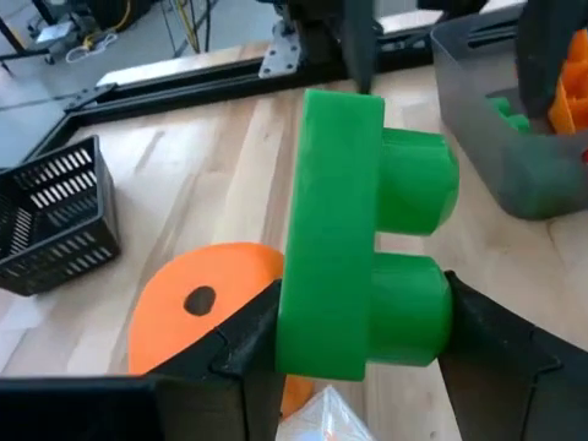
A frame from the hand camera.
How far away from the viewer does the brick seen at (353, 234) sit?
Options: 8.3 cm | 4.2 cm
8.3 cm

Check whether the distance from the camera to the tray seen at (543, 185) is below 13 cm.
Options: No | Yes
No

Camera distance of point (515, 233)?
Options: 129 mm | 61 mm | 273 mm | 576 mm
273 mm

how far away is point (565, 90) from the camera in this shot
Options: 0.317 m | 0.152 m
0.317 m

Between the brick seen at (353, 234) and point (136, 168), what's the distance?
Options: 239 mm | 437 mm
437 mm

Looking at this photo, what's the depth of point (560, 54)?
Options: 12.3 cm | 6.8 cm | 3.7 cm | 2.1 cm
12.3 cm

